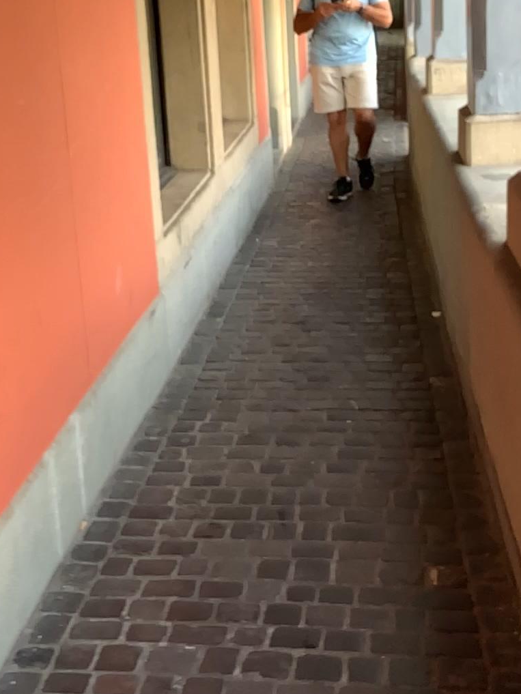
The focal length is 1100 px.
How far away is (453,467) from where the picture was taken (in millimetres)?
3205

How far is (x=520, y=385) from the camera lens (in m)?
2.41

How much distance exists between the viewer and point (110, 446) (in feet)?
10.7

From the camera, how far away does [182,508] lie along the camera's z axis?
3.04m

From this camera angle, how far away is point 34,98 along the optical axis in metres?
2.63

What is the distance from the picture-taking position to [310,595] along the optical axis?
2614 millimetres

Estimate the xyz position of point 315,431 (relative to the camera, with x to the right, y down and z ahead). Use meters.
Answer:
(0.17, 0.26, 3.49)

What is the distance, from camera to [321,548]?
9.23 ft

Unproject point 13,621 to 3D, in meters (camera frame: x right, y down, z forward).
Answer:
(-0.55, 0.60, 2.48)

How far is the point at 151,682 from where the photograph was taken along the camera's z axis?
2.33m

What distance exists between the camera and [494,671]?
231 centimetres

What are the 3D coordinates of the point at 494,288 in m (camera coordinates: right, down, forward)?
(0.60, -0.15, 2.79)
